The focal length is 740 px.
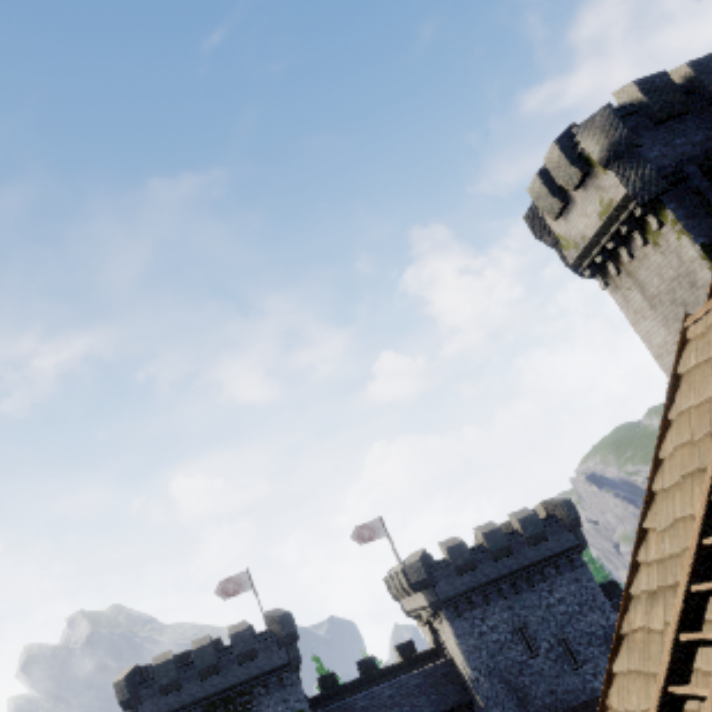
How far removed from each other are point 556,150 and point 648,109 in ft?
11.0

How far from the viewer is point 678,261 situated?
28642 millimetres

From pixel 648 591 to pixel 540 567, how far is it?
151 feet

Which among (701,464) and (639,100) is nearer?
(701,464)

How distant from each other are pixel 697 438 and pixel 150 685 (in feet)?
152

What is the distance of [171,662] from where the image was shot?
46154 millimetres

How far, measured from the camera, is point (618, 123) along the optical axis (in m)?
28.0

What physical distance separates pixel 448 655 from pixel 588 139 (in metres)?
36.4

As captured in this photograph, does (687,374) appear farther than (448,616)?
No

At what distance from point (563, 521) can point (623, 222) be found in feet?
91.4

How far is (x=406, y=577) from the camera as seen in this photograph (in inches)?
2066

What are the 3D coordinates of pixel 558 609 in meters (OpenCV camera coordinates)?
(11.76, 15.45, 51.20)

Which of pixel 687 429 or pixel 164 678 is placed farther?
pixel 164 678

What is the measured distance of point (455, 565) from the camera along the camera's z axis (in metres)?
50.3

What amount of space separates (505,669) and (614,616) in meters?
7.65

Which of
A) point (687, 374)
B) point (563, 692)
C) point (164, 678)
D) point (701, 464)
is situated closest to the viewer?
point (701, 464)

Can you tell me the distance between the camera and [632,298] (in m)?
31.9

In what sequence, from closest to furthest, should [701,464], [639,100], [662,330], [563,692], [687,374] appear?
[701,464], [687,374], [639,100], [662,330], [563,692]

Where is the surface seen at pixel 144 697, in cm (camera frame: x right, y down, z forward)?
(-1348, 2086, 4578)

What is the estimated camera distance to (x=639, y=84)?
28.6 meters

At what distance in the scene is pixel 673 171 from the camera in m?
28.1

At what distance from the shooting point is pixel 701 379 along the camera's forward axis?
7266 mm

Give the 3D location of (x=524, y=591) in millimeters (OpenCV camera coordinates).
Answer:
(9791, 14521, 51343)
